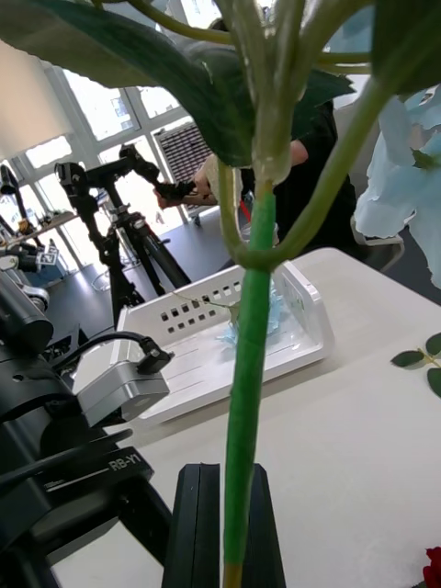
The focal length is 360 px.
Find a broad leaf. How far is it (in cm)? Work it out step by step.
Pixel: (404, 358)
Endpoints: (392, 363), (422, 353)
Span in the image = sqrt((422 - 392)^2 + (363 - 353)^2) = 32 px
Physical span ≈ 4.5 cm
Distance = focal length * physical span / span in the image = 360 * 4.5 / 32 = 50.6 cm
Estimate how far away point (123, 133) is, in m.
4.013
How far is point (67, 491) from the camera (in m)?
0.180
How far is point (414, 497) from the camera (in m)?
0.381
